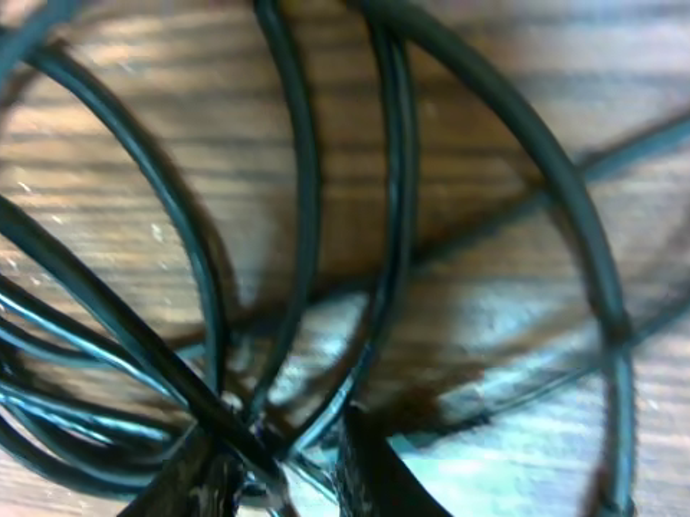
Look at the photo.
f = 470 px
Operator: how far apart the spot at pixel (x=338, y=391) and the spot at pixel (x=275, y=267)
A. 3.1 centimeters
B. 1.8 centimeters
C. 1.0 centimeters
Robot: A
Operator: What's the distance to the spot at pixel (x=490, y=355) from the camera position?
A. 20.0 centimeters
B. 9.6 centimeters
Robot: B
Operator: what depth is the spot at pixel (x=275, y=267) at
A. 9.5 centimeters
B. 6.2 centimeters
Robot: A
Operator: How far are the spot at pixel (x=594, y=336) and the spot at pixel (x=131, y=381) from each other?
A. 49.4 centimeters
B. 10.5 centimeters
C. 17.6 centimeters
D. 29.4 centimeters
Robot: B
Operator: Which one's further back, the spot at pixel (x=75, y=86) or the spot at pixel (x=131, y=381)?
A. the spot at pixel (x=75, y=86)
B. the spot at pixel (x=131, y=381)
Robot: B
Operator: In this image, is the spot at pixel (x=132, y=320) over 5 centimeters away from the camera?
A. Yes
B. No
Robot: A
